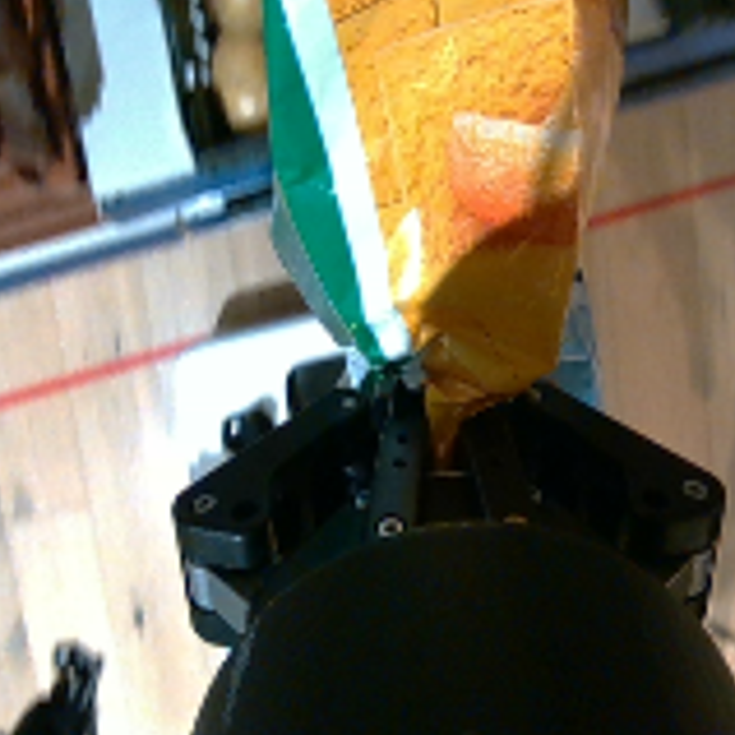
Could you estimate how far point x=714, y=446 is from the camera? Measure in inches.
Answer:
Roughly 41.9in
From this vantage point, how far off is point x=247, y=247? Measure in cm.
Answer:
Roughly 107.8cm
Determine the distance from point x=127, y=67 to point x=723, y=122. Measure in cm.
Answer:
Roughly 91.5cm
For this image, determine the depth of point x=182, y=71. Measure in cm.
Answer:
Roughly 53.5cm
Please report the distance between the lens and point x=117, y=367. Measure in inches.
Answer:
Roughly 43.6in
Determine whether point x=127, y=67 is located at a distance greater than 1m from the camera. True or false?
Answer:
False
